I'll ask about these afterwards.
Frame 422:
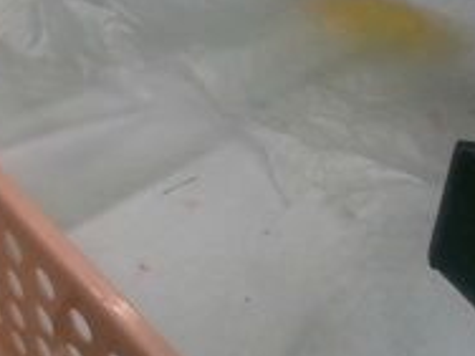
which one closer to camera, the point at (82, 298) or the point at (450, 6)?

the point at (82, 298)

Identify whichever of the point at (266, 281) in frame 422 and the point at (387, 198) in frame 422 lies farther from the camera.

the point at (387, 198) in frame 422

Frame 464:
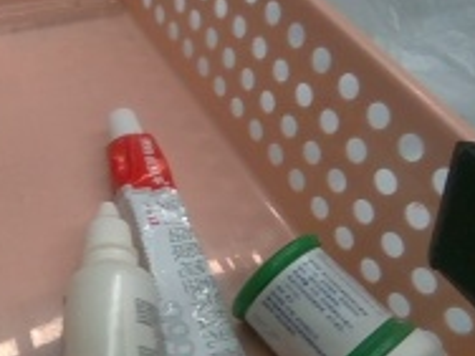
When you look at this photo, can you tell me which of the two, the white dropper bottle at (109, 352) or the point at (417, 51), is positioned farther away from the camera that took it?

the point at (417, 51)

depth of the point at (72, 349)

153 millimeters

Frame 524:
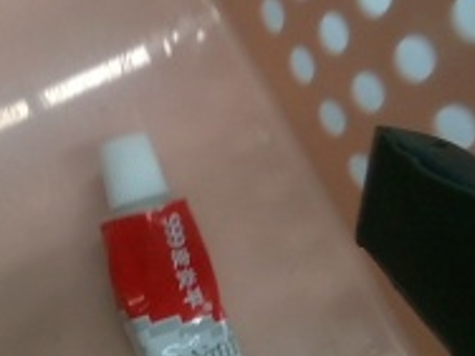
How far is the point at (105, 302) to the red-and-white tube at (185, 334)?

26 millimeters

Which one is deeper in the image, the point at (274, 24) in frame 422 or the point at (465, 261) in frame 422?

the point at (274, 24) in frame 422

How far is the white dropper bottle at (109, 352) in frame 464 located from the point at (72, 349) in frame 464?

13 millimeters

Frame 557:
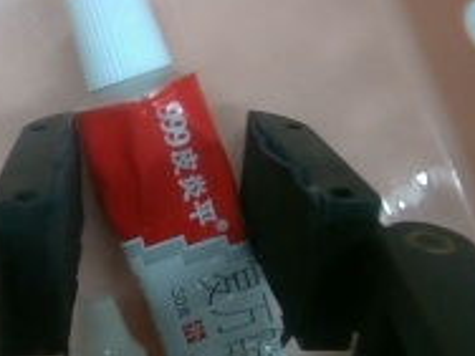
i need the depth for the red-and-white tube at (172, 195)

85 millimeters

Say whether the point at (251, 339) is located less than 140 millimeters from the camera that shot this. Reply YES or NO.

YES

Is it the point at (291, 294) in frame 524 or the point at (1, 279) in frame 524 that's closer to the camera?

the point at (1, 279) in frame 524

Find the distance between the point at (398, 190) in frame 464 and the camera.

188 millimeters

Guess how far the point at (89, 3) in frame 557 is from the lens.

81 millimeters

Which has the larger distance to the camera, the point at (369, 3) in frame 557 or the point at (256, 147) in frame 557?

the point at (369, 3) in frame 557

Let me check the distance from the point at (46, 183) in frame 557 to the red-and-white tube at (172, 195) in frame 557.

21 millimeters

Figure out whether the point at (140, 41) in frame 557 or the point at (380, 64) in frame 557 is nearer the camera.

the point at (140, 41) in frame 557

